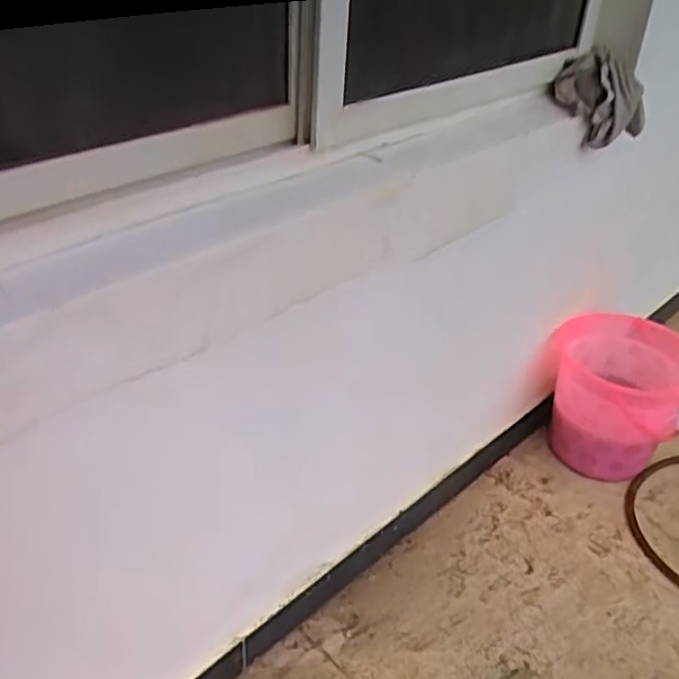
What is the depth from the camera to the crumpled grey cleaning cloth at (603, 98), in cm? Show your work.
Edge pixels: (584, 53), (635, 137)
Actual size across the view ≈ 18.4 cm
Apparent size = √((635 − 584)² + (137 − 53)²) = 98 px
Focal length ≈ 720 px
Distance from the camera = focal length × actual size / apparent size = 720 × 18.4 / 98 = 135.2 cm
